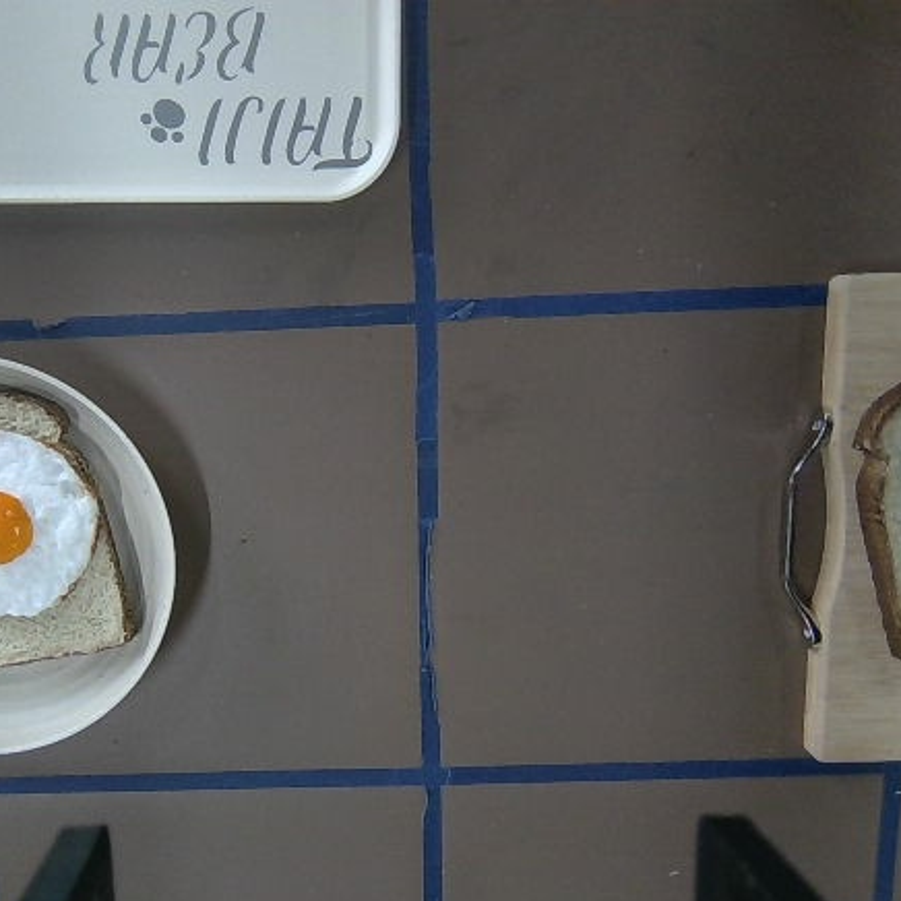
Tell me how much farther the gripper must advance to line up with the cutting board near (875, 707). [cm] Along the tool axis, the cutting board near (875, 707) sits beyond the tool tip by 30.5 cm.
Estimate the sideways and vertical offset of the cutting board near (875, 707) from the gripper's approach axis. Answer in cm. In the gripper's own frame, pointing the fingers straight at the cutting board near (875, 707) calls for a shift of 25.7 cm right and 8.1 cm down.
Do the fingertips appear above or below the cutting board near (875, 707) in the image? The fingertips appear below the cutting board near (875, 707) in the image.
